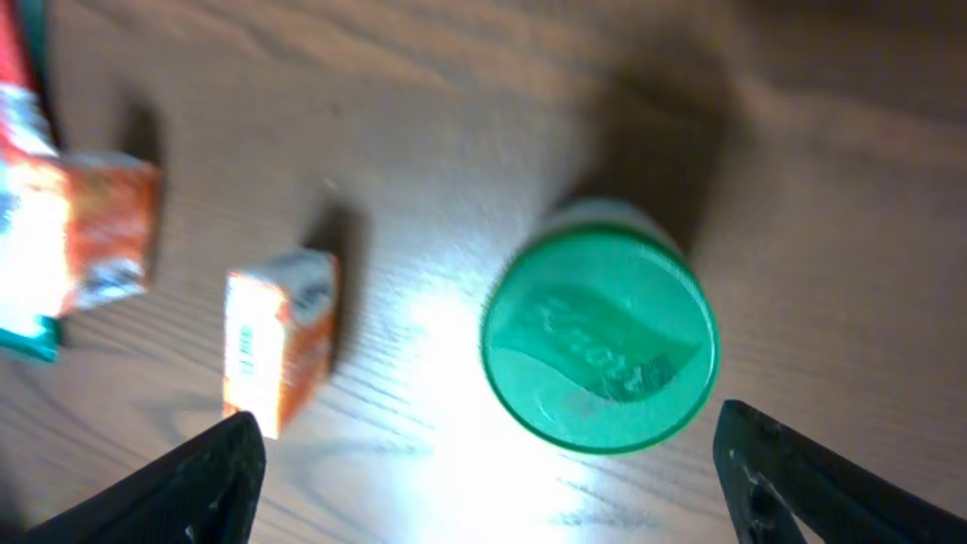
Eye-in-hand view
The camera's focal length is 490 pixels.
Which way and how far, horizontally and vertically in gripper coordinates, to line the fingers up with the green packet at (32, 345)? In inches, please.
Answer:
Go 10.9 inches to the left and 3.8 inches down.
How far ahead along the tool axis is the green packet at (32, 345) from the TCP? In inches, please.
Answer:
Approximately 7.1 inches.
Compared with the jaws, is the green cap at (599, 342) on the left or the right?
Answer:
Right, that's it.
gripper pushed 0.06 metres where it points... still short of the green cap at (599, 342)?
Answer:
no
